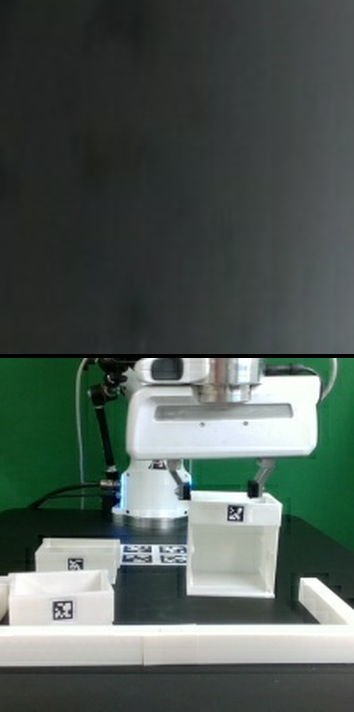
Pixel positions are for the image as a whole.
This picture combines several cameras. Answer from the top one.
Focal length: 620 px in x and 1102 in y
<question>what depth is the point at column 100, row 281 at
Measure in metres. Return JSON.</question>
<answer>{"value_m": 0.222}</answer>
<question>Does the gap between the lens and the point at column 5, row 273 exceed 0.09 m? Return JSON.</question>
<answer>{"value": true}</answer>
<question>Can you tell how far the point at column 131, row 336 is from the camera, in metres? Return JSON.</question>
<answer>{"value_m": 0.226}</answer>
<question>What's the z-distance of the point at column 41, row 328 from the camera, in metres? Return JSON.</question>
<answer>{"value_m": 0.223}</answer>
